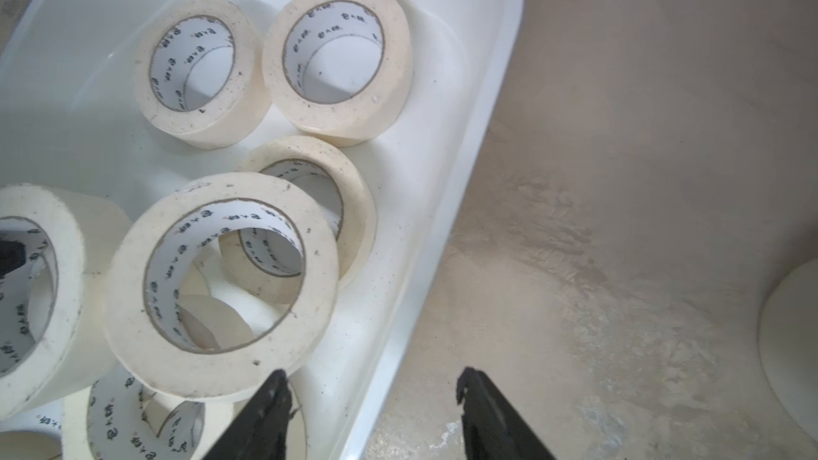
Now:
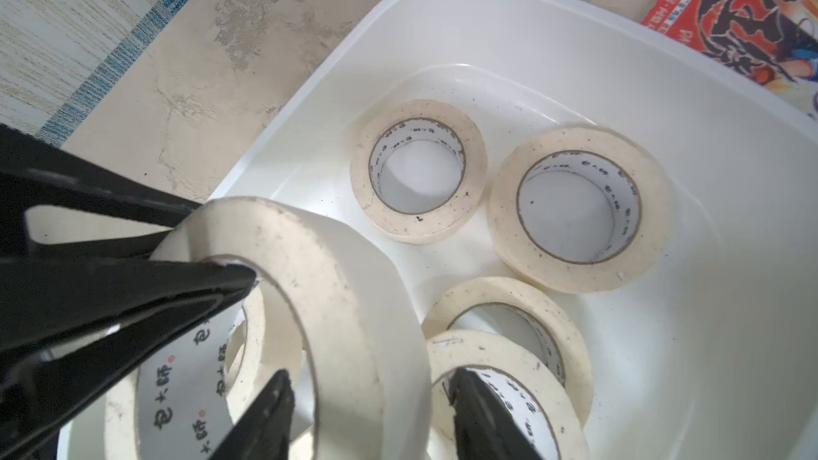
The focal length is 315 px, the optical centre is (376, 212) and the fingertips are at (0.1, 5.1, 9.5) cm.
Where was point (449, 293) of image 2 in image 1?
[238, 167]
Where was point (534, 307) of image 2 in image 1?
[309, 153]
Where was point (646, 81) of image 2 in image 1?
out of view
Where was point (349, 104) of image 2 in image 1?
[118, 25]
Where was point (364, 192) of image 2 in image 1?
[149, 104]
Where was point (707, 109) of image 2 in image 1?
out of view
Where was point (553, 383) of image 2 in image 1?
[303, 197]
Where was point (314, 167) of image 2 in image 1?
[97, 97]
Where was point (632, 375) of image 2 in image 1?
[422, 193]
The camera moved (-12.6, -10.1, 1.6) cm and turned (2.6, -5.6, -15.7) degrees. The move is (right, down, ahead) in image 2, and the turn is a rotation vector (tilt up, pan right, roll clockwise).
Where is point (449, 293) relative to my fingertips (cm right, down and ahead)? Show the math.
Match in image 1: (238, 167)
Lens distortion: small
Corrected for the turn = (238, 167) rotated by (-2.6, 5.6, 15.7) degrees = (288, 153)
Shift in x = 288 - 449 = -161 px
Pixels from centre = 288 - 376 = -88 px
Depth = (focal length × move right - pixels from centre × move ahead) / shift = (315 × (-12.6) - (-88) × 1.6) / (-161) = (-3969 - (-140.8)) / (-161) = -3828.2 / (-161) = 23.8 cm
Right of the camera ≈ 5.5 cm
Down from the camera ≈ 5.7 cm
From the fingertips = (right, down, depth) - fingertips = (5.5, 5.7, 23.8) - (0.1, 5.1, 9.5) = (5.4, 0.6, 14.3) cm
Is that point where the fingertips would close? no
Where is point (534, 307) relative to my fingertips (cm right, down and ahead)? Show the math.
Match in image 1: (309, 153)
Lens distortion: small
Corrected for the turn = (309, 153) rotated by (-2.6, 5.6, 15.7) degrees = (357, 157)
Shift in x = 357 - 534 = -177 px
Pixels from centre = 357 - 376 = -19 px
Depth = (focal length × move right - pixels from centre × move ahead) / shift = (315 × (-12.6) - (-19) × 1.6) / (-177) = (-3969 - (-30.4)) / (-177) = -3938.6 / (-177) = 22.3 cm
Right of the camera ≈ 11.2 cm
Down from the camera ≈ 6.3 cm
From the fingertips = (right, down, depth) - fingertips = (11.2, 6.3, 22.3) - (0.1, 5.1, 9.5) = (11.1, 1.2, 12.8) cm
Is that point where the fingertips would close? no
